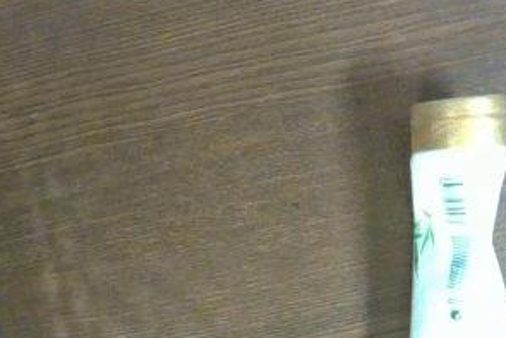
Input: How long is the gold cap in reality?
Output: 4.7 cm
Input: Does the gold cap fit in 1 cm of space side to side? (Y/N)
Output: N
